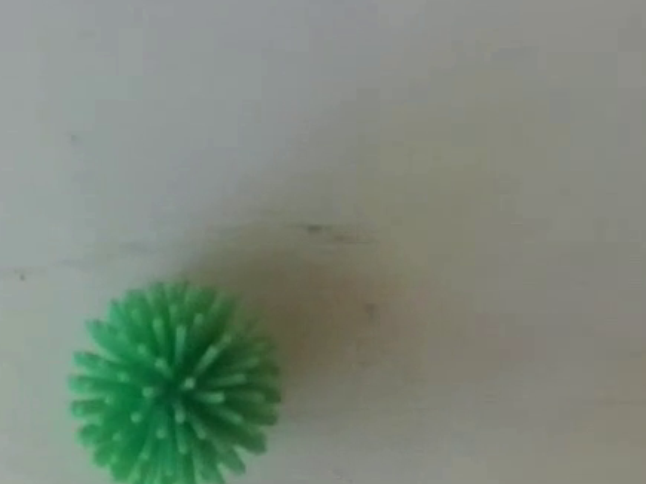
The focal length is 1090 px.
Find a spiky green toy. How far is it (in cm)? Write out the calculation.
Pixel: (175, 388)
Edge pixels: (69, 389), (281, 389)
Apparent size = 281 − 69 = 212 px
Actual size ≈ 3.8 cm
Distance = focal length × actual size / apparent size = 1090 × 3.8 / 212 = 19.5 cm
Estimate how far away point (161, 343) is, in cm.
19.1
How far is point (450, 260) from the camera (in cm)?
21.2
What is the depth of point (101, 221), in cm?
21.0
